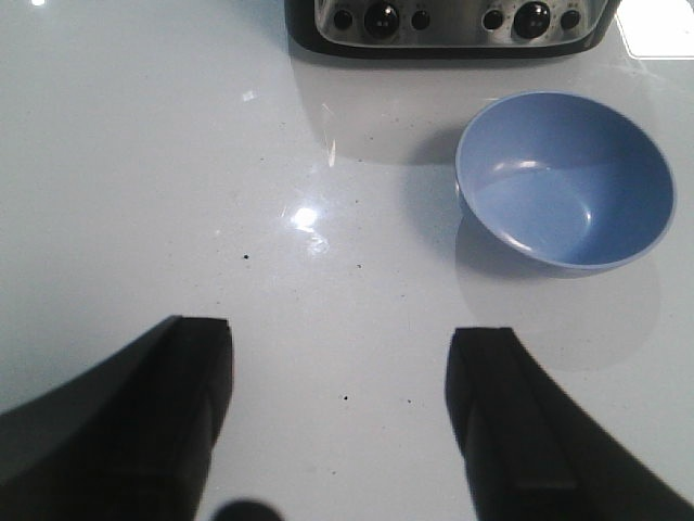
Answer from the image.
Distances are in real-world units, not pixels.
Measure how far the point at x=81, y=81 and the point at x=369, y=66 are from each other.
Around 238 mm, point to point.
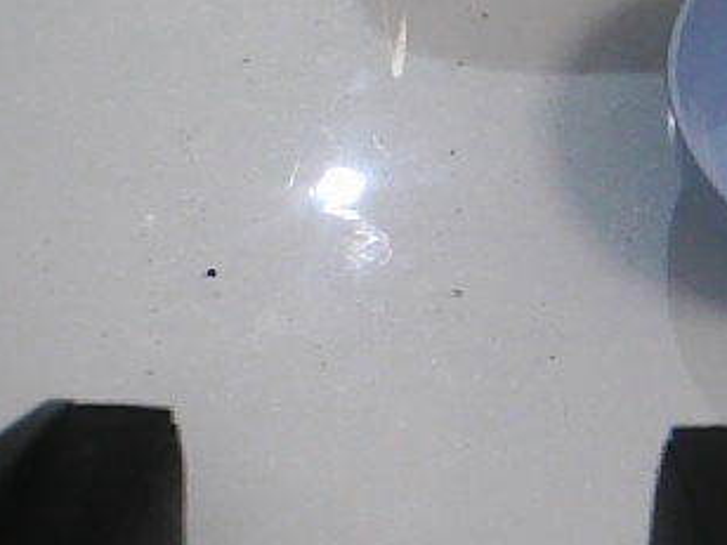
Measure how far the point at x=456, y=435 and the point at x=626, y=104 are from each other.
Around 133 mm, point to point.
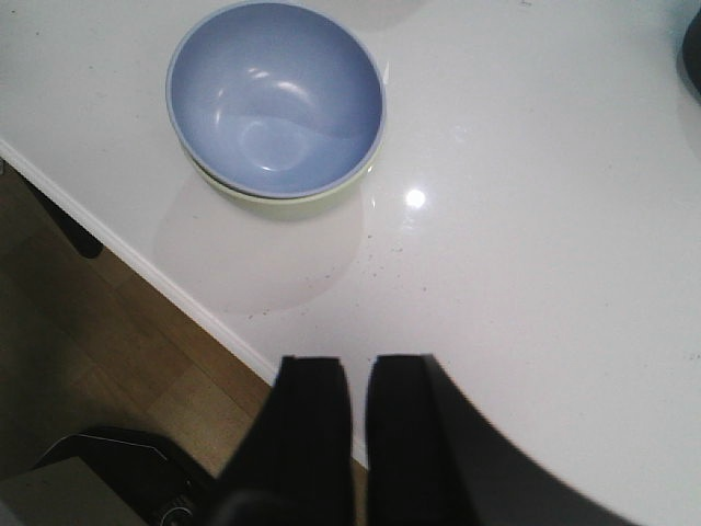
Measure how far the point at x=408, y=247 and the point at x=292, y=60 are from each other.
Around 154 mm, point to point.
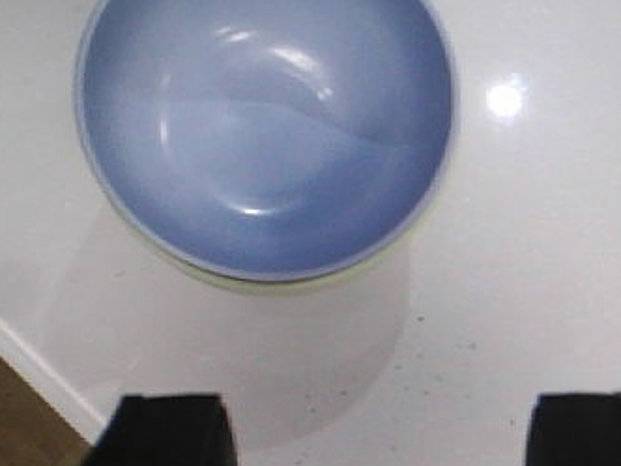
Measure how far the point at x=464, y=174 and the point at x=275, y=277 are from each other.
Around 121 mm, point to point.
